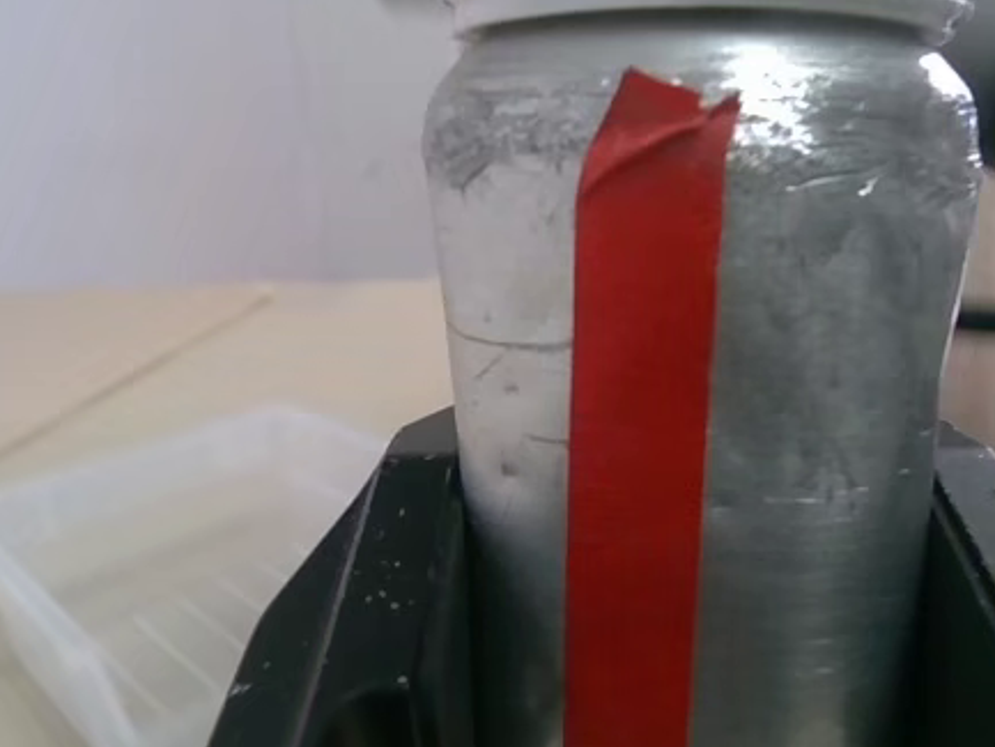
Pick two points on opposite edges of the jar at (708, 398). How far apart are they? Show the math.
True size ≈ 3.6 cm
Opposite edges: (455, 402), (935, 395)
Size in pixels = √((935 - 455)² + (402 - 395)²) = 480 px
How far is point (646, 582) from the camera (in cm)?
6.3
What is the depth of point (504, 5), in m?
0.06
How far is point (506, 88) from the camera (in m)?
0.06
